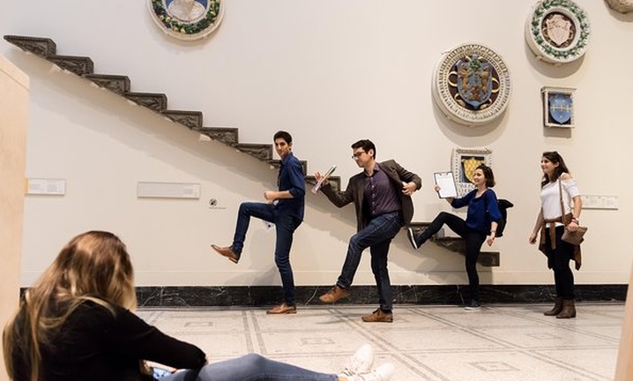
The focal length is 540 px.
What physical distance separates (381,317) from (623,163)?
4269 millimetres

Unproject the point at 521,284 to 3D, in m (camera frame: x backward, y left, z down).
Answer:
(-6.52, -2.52, 1.15)

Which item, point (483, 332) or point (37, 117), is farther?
point (37, 117)

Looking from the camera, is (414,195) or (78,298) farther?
(414,195)

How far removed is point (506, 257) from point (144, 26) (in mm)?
5048

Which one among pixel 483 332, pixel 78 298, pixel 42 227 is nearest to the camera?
pixel 78 298

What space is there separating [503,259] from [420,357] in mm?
3563

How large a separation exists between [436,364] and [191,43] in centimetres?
452

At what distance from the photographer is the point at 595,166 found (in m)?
6.90

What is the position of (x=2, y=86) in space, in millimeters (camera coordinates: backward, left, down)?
(-2077, 1204, -396)

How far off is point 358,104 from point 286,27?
1.23m

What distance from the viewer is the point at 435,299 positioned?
631cm

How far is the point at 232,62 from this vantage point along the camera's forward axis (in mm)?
6171

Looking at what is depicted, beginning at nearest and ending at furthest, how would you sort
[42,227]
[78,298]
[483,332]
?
[78,298] → [483,332] → [42,227]

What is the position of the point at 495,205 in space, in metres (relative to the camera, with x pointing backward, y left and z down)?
(-5.88, -1.98, 0.16)

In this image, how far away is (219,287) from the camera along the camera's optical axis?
588cm

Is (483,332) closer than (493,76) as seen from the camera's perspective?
Yes

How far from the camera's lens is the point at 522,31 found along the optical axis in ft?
22.5

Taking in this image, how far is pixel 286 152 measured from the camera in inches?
211

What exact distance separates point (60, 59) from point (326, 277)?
12.1ft

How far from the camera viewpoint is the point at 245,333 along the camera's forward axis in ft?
13.6

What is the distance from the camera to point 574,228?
505 cm

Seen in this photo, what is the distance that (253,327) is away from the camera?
446 cm
